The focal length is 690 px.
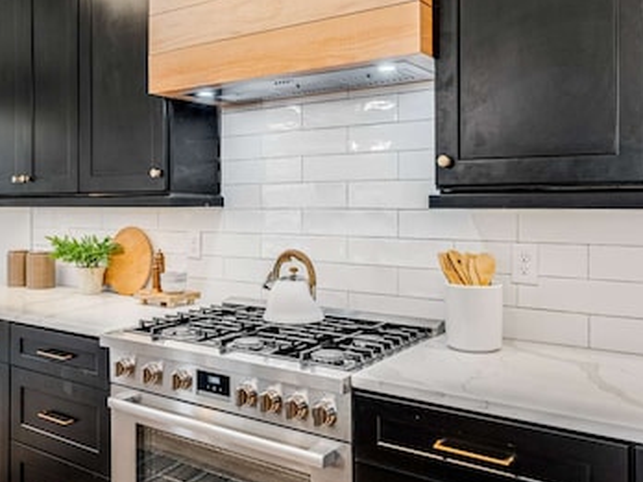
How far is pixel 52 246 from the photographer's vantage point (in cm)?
353

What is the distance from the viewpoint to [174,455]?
7.18ft

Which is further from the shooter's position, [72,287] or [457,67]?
[72,287]

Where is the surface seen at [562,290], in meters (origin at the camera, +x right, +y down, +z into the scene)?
(0.73, 0.15, 2.14)

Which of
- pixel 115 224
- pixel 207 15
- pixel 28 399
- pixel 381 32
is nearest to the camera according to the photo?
pixel 381 32

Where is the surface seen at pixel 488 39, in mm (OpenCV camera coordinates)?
(444, -539, 1827)

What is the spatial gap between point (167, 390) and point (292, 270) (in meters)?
0.64

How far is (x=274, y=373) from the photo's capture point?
191cm

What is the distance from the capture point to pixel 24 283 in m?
3.42

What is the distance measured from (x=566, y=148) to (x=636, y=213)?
417 millimetres

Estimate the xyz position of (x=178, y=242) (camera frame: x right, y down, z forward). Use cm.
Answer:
(-64, 1, 303)

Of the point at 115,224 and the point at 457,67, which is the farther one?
the point at 115,224

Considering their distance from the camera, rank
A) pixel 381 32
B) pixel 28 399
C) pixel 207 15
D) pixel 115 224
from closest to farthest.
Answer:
1. pixel 381 32
2. pixel 207 15
3. pixel 28 399
4. pixel 115 224

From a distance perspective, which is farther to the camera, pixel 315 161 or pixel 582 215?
pixel 315 161

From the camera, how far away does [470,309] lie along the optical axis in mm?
2015

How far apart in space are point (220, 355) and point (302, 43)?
96 cm

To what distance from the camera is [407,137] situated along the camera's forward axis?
7.77 ft

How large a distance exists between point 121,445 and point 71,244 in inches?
45.6

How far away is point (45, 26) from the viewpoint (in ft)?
9.61

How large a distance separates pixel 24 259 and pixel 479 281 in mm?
2389

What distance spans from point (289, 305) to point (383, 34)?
0.98 metres

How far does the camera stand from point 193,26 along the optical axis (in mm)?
2265

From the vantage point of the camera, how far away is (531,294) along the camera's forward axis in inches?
86.4
